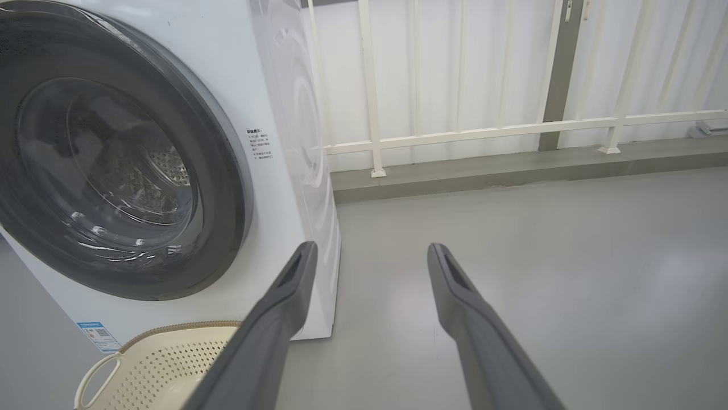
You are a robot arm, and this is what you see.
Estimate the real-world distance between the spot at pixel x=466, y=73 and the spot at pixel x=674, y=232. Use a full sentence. The spot at pixel x=674, y=232 lies at a distance from the spot at pixel x=466, y=73 of about 87.5 centimetres.
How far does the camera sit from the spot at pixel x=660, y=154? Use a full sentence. The camera sees the spot at pixel x=660, y=154 at a depth of 112.5 centimetres.
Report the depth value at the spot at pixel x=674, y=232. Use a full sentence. The depth of the spot at pixel x=674, y=232 is 79.6 centimetres.
